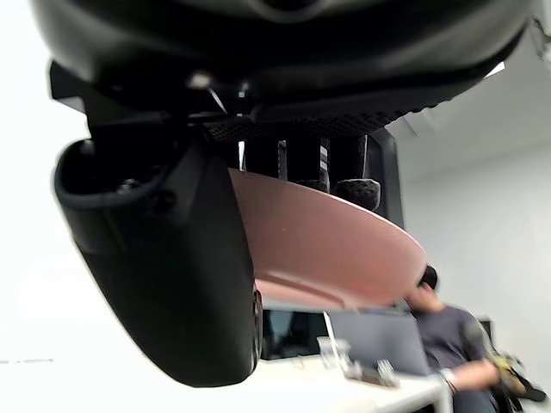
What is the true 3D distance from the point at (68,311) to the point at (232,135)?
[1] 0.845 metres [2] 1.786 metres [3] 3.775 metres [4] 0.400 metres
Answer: [1] 0.845 metres
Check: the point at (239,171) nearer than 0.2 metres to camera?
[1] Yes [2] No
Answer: [1] Yes
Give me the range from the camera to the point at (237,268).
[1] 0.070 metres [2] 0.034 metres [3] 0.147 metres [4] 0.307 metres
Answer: [1] 0.070 metres
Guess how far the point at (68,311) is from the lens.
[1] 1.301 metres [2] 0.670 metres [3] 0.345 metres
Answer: [2] 0.670 metres
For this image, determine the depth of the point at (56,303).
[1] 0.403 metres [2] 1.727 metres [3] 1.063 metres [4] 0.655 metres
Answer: [4] 0.655 metres
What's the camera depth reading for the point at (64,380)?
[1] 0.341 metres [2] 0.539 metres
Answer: [2] 0.539 metres
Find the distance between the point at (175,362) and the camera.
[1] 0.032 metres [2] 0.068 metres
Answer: [2] 0.068 metres
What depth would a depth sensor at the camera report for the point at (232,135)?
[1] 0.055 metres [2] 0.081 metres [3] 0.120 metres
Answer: [2] 0.081 metres
